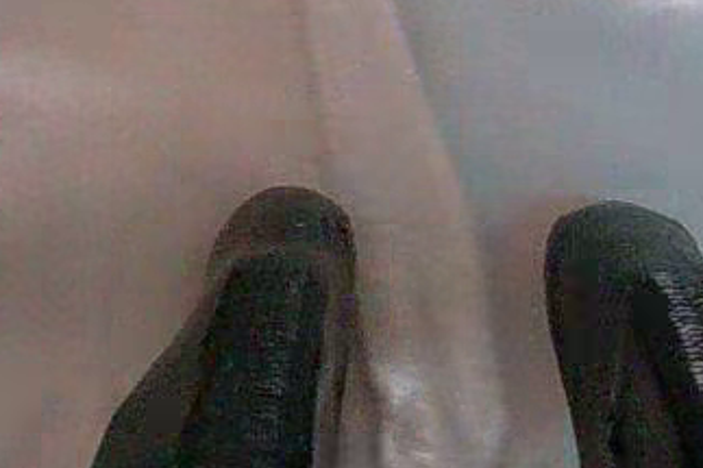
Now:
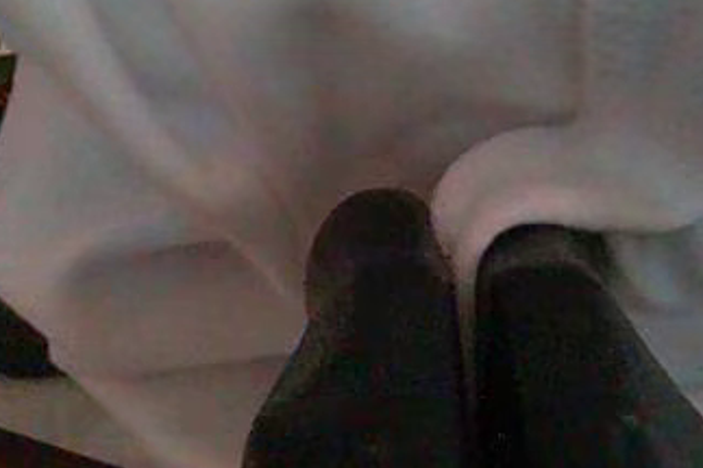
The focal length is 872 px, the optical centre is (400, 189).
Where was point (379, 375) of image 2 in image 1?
on the gripper
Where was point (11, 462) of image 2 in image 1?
out of view
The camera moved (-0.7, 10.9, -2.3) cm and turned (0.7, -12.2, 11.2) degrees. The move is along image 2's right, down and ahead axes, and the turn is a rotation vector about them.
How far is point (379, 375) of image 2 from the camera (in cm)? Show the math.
In image 1: it moves with the camera, so can't triangulate
Depth ≈ 6.1 cm
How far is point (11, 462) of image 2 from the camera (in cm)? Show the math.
In image 1: out of view, so can't triangulate
Depth ≈ 65.9 cm
